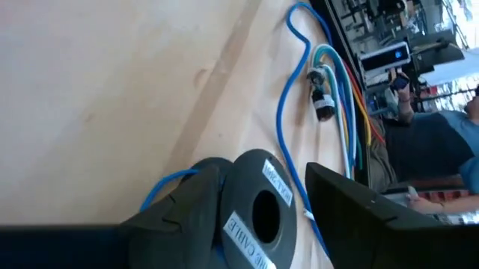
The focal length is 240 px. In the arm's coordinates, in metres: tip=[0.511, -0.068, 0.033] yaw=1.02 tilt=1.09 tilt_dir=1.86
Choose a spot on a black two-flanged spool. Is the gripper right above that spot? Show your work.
Black two-flanged spool: at (258, 209)
Where the gripper would land: (257, 173)
Gap right in the image ~ 0.007 m
Gap up in the image ~ -0.016 m
Image right, in the arm's axes = (cos(yaw), sin(yaw)) = (cos(1.02), sin(1.02)) = (0.523, 0.852)
Image up, in the arm's axes = (-sin(yaw), cos(yaw)) = (-0.852, 0.523)
Move = gap right * image right + gap up * image up = 0.007 * (0.523, 0.852) + (-0.016) * (-0.852, 0.523) = (0.017, -0.002) m
Target = tip + move = (0.511, -0.068) + (0.017, -0.002) = (0.528, -0.070) m
Distance to move = sqrt(0.017**2 + (-0.002)**2) = 0.017 m
Lined up (within 0.02 m)? 0.017 < 0.02, so yes
